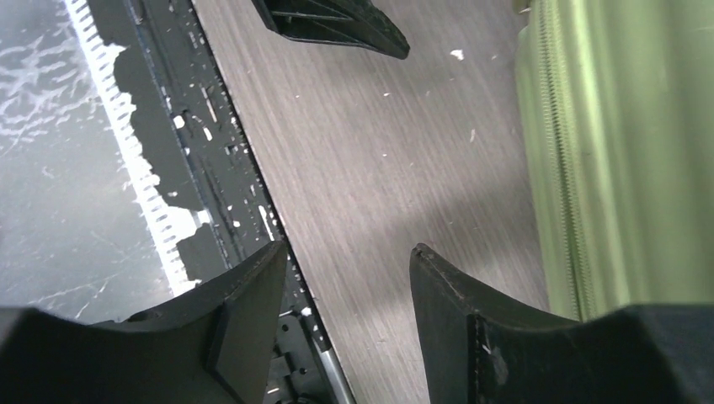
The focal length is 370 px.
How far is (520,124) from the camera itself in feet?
0.902

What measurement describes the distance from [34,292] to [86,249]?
8.7 centimetres

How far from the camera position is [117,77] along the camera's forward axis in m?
0.357

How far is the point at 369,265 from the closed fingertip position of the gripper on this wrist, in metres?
0.161

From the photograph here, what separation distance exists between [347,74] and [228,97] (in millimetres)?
114

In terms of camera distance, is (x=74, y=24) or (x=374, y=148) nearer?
(x=374, y=148)

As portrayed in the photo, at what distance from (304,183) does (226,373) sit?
24.4cm

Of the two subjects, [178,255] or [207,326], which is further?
[178,255]

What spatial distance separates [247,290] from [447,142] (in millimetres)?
229

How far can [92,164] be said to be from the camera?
36.7 centimetres

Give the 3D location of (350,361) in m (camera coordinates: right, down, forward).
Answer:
(-0.002, 0.134, 0.313)

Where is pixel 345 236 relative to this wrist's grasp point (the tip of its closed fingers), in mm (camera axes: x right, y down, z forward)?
(-3, 7, 161)

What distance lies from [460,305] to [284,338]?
0.872ft

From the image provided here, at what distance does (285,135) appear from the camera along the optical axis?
32.0 cm

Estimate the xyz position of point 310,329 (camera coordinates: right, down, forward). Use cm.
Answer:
(-3.7, 10.9, 32.1)

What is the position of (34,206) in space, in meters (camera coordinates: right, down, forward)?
(-0.342, 0.000, 0.387)

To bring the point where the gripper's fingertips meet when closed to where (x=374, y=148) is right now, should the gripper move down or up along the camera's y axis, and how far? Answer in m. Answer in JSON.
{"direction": "up", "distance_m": 0.066}

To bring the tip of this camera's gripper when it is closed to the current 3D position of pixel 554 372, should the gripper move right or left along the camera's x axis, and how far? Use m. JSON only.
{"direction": "right", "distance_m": 0.031}

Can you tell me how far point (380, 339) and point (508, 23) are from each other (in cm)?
27.1

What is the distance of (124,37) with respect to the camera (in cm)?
35.4

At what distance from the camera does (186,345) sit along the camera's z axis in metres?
0.062

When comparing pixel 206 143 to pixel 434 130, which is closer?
pixel 434 130

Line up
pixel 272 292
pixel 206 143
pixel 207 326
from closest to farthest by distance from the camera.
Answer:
pixel 207 326 → pixel 272 292 → pixel 206 143

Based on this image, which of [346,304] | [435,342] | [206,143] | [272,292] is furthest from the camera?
[206,143]

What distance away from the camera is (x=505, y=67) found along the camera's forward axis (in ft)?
0.904

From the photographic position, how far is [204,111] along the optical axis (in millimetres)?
337

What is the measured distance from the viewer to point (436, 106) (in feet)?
0.949
